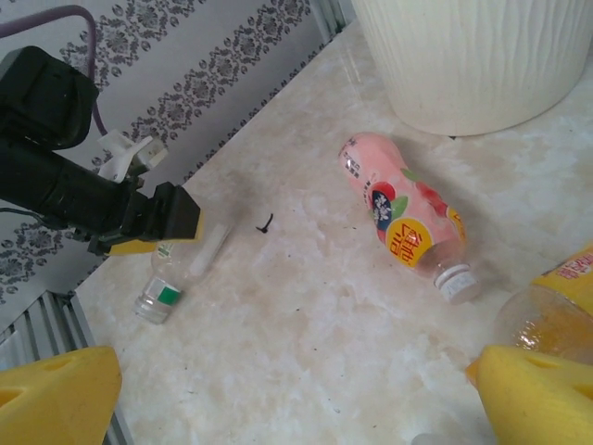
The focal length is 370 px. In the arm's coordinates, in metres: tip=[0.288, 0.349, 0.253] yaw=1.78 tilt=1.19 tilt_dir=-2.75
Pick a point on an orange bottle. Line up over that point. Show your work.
Orange bottle: at (556, 315)
Where the gripper would land: below the picture
Error right in the picture: about 0.101 m
Error up in the picture: about 0.072 m
Picture right, in the arm's axes = (cos(yaw), sin(yaw)) = (cos(1.78), sin(1.78)) = (-0.208, 0.978)
Picture up, in the arm's axes = (-sin(yaw), cos(yaw)) = (-0.978, -0.208)
Move = error right * picture right + error up * picture up = 0.101 * (-0.208, 0.978) + 0.072 * (-0.978, -0.208) = (-0.091, 0.084) m
New position = tip + move = (0.288, 0.349) + (-0.091, 0.084) = (0.197, 0.433) m
Length of the move = sqrt((-0.091)^2 + 0.084^2) = 0.124 m
Lined up before moving (within 0.02 m)? 0.124 >= 0.02, so no
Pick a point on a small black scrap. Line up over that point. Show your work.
Small black scrap: at (268, 222)
Where the gripper would land: below the picture
Error right in the picture: about -0.144 m
Error up in the picture: about 0.273 m
Picture right, in the arm's axes = (cos(yaw), sin(yaw)) = (cos(1.78), sin(1.78)) = (-0.208, 0.978)
Picture up, in the arm's axes = (-sin(yaw), cos(yaw)) = (-0.978, -0.208)
Move = error right * picture right + error up * picture up = -0.144 * (-0.208, 0.978) + 0.273 * (-0.978, -0.208) = (-0.237, -0.198) m
New position = tip + move = (0.288, 0.349) + (-0.237, -0.198) = (0.051, 0.151) m
Length of the move = sqrt((-0.237)^2 + (-0.198)^2) = 0.309 m
Lined up before moving (within 0.02 m)? 0.309 >= 0.02, so no
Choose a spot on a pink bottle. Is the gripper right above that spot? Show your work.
Pink bottle: at (408, 218)
Where the gripper would land: below the picture
Error right in the picture: about 0.027 m
Error up in the picture: about 0.172 m
Picture right, in the arm's axes = (cos(yaw), sin(yaw)) = (cos(1.78), sin(1.78)) = (-0.208, 0.978)
Picture up, in the arm's axes = (-sin(yaw), cos(yaw)) = (-0.978, -0.208)
Move = error right * picture right + error up * picture up = 0.027 * (-0.208, 0.978) + 0.172 * (-0.978, -0.208) = (-0.174, -0.009) m
New position = tip + move = (0.288, 0.349) + (-0.174, -0.009) = (0.114, 0.340) m
Length of the move = sqrt((-0.174)^2 + (-0.009)^2) = 0.174 m
Lined up (within 0.02 m)? 0.174 >= 0.02, so no
